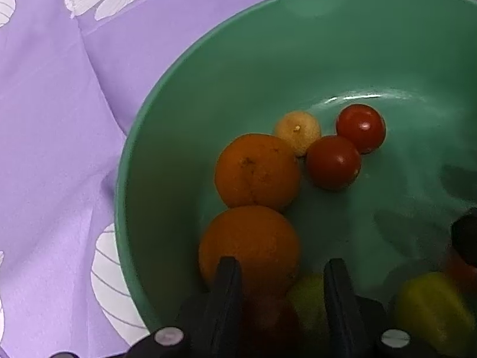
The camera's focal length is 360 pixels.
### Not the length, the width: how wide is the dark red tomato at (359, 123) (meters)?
~0.028m

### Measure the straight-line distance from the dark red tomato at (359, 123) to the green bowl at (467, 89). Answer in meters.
~0.071m

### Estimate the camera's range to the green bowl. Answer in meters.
~0.190m

